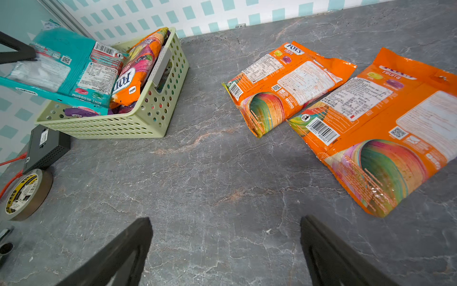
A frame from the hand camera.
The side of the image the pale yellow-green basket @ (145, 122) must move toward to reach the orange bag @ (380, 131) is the right.
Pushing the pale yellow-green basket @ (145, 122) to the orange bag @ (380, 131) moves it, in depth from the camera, closer
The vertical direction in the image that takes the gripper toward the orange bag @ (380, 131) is up.
